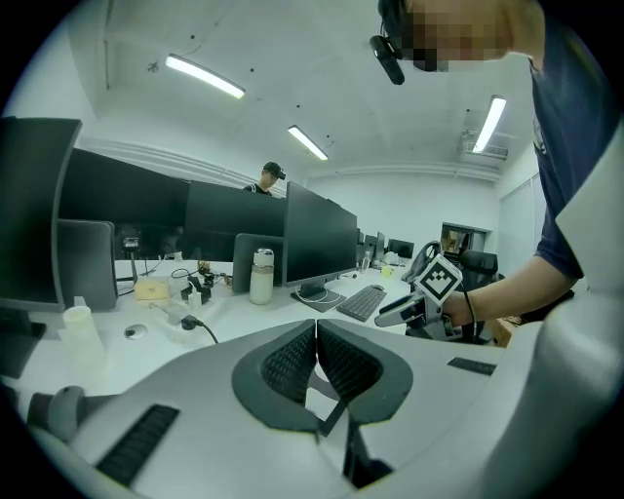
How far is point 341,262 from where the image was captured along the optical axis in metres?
0.689

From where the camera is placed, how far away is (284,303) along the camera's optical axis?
56.6 cm

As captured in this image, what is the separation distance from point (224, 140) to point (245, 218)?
315.6 centimetres

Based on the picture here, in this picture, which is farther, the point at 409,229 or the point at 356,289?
the point at 409,229

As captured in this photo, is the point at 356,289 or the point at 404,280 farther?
the point at 404,280

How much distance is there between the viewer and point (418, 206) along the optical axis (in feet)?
9.316

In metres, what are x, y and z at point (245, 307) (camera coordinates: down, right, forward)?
(0.217, -0.240, 0.482)

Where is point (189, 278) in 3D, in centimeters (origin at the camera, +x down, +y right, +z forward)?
(13.3, -52.4, 51.9)

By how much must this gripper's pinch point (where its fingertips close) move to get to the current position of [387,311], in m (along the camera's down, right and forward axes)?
(0.102, 0.174, 0.206)

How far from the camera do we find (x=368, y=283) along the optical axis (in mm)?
1026

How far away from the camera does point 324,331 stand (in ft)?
0.300

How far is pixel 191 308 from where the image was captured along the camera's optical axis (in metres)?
0.329

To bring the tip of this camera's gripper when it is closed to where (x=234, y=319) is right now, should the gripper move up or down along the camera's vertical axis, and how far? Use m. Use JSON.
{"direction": "down", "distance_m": 0.170}

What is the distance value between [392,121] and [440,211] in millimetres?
2146

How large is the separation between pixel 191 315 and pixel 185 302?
0.184ft

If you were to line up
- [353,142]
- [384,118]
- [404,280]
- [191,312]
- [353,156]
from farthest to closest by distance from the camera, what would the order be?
[353,156]
[353,142]
[384,118]
[404,280]
[191,312]

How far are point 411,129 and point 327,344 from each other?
3.821 m

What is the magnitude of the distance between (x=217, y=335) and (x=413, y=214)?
375.9 centimetres

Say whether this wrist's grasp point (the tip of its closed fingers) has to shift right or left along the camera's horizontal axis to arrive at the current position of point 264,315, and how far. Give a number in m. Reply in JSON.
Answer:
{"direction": "left", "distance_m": 0.168}

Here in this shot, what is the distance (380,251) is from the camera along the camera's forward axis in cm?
185.6

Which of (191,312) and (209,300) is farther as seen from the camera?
(209,300)

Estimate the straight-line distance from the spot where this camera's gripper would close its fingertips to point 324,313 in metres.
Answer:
0.470

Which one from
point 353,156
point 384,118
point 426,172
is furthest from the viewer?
point 353,156

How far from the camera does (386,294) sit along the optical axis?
813 mm

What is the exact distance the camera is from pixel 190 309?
324 millimetres

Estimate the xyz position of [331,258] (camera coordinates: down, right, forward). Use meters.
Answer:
(0.048, 0.080, 0.609)

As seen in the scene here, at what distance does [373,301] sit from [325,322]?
0.667m
